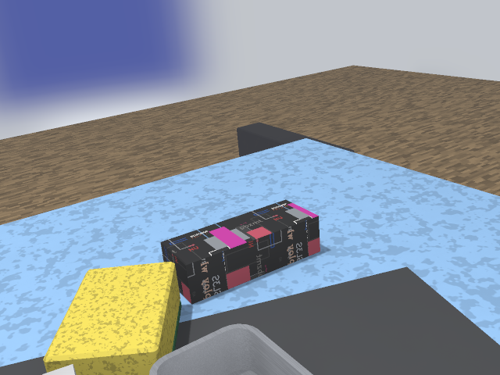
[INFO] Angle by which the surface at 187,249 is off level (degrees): 0°
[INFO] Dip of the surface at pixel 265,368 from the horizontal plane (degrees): 90°
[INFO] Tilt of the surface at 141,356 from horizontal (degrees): 88°
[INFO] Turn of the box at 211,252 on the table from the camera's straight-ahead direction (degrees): 60°
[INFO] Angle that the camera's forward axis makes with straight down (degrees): 69°
